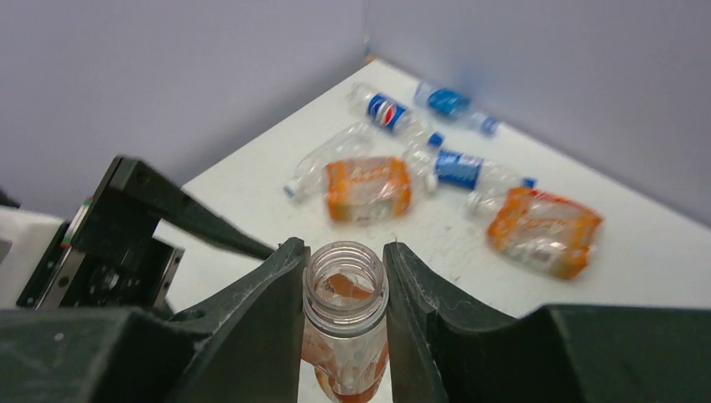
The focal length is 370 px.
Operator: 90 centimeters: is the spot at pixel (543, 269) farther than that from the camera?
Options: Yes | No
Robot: No
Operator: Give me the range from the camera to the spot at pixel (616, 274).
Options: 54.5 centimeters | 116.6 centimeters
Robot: 54.5 centimeters
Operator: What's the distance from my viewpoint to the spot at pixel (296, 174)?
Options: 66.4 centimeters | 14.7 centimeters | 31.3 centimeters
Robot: 66.4 centimeters
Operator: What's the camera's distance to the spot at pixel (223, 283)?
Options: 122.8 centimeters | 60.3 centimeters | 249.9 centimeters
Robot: 60.3 centimeters
